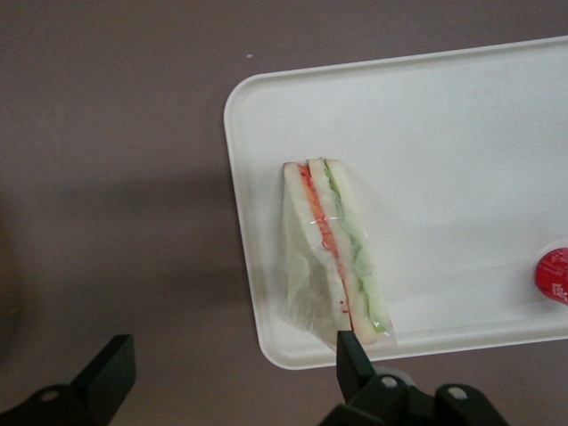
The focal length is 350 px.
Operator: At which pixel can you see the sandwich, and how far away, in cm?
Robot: (334, 252), 25.1 cm
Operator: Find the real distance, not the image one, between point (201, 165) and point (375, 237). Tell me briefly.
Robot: It's about 16.6 cm.
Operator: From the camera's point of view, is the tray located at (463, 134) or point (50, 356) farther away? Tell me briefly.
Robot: Point (50, 356) is deeper.
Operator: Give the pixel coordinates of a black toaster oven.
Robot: I can't spot any black toaster oven.
